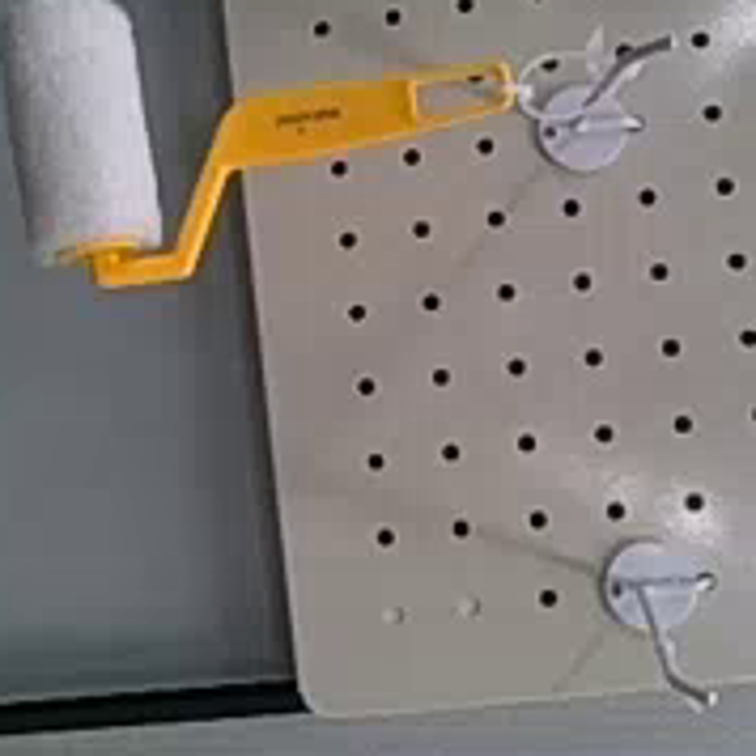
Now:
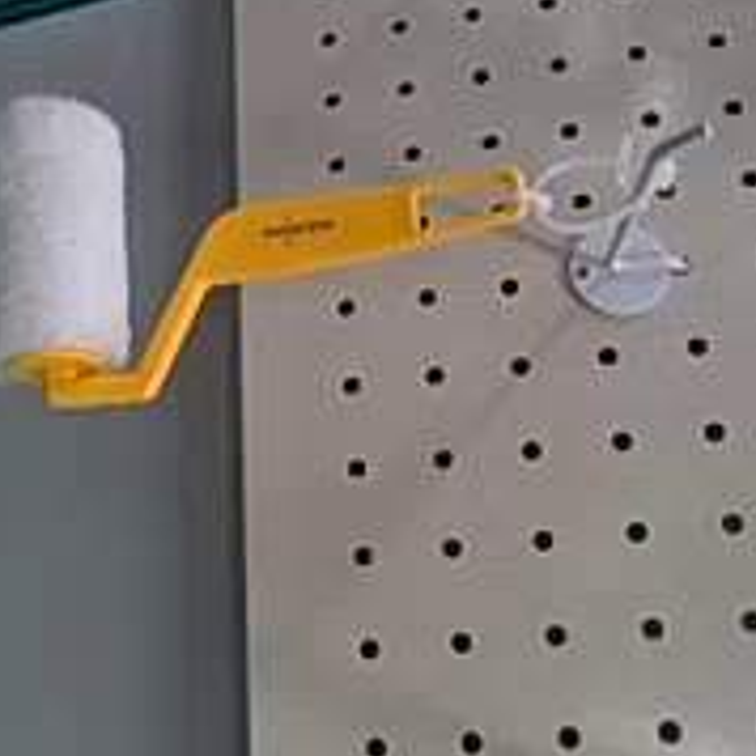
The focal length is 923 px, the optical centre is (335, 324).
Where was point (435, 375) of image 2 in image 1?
[421, 229]
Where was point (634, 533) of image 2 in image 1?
[592, 358]
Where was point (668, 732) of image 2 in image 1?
[615, 511]
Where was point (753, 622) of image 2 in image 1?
[684, 424]
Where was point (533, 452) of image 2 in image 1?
[507, 293]
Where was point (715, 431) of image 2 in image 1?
[660, 270]
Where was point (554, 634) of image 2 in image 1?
[525, 442]
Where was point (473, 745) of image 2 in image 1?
[462, 530]
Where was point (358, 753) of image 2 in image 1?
[371, 542]
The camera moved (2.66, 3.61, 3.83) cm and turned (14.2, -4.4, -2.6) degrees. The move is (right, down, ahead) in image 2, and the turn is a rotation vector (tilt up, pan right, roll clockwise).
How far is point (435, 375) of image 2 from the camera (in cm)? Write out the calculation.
Same point in image 1: (421, 229)
Lens distortion: small
With the camera's turn undone = (421, 229) rotated by (-14.2, 4.4, 2.6) degrees = (493, 465)
Parallax in y = 465 - 375 = 90 px
Pixels from centre = 465 - 324 = 141 px
Depth = (focal length · move down - pixels from centre · move ahead) / parallax = (923 · 3.61 - 141 · 3.83) / 90 = (3332.03 - 540.03) / 90 = 2792 / 90 = 31.0 cm
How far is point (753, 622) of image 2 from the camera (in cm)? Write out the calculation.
Same point in image 1: (684, 424)
Lens distortion: small
With the camera's turn undone = (684, 424) rotated by (-14.2, 4.4, 2.6) degrees = (783, 694)
Parallax in y = 694 - 622 = 72 px
Pixels from centre = 694 - 324 = 370 px
Depth = (focal length · move down - pixels from centre · move ahead) / parallax = (923 · 3.61 - 370 · 3.83) / 72 = (3332.03 - 1417.1) / 72 = 1914.93 / 72 = 26.6 cm
